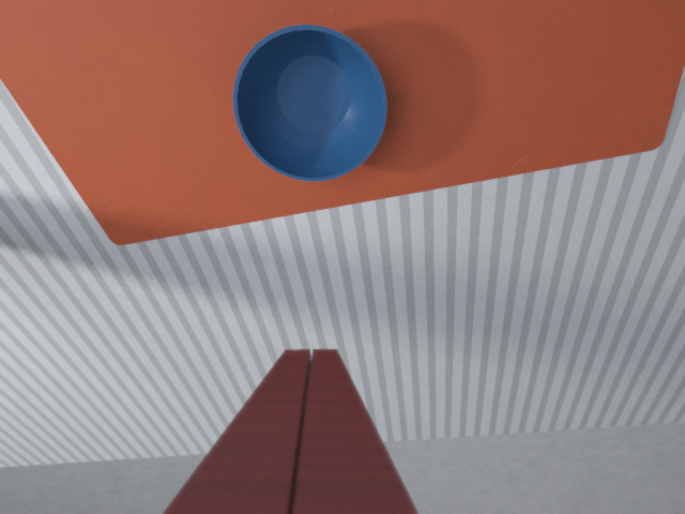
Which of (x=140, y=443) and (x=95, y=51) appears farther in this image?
(x=140, y=443)

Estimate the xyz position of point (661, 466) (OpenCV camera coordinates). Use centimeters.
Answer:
(153.0, 100.2, 194.2)

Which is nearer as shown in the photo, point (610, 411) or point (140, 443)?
point (610, 411)

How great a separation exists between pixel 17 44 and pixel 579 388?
2.370 feet

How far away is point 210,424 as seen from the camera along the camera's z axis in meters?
0.635

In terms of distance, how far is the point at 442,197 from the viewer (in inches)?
15.21

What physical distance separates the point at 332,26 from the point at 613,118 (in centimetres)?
24.3

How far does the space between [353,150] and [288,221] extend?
0.111 metres

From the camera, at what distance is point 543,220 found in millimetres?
401

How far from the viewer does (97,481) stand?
209.5 cm

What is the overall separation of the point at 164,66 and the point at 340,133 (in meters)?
0.147

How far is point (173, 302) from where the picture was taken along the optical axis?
1.556 feet

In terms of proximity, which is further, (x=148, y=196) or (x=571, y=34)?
(x=148, y=196)

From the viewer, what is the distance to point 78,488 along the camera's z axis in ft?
7.058

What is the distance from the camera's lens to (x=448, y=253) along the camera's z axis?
1.400 feet

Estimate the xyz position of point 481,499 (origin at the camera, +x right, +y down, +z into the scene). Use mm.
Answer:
(747, 1306, 2185)

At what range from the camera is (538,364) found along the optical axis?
0.537 meters
